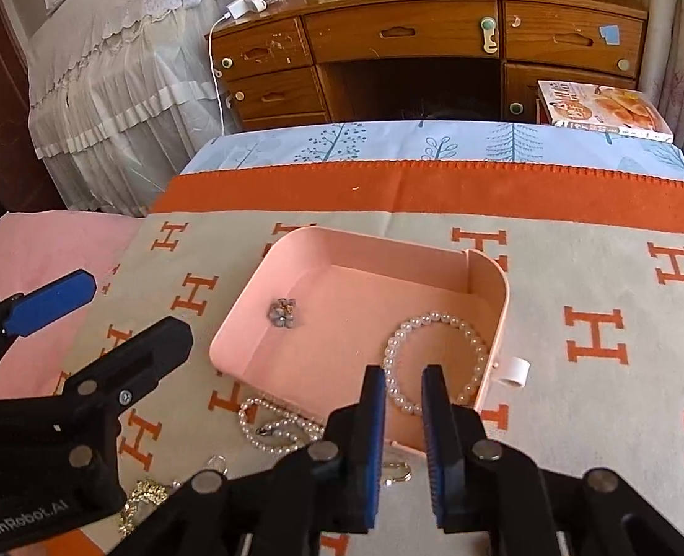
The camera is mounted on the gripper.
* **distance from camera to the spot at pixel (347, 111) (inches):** 43.3
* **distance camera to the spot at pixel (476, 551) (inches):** 6.5
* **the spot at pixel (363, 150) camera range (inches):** 16.4
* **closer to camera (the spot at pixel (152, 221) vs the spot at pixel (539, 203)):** spot at pixel (539, 203)
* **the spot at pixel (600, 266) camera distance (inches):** 9.7
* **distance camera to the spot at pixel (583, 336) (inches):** 8.7
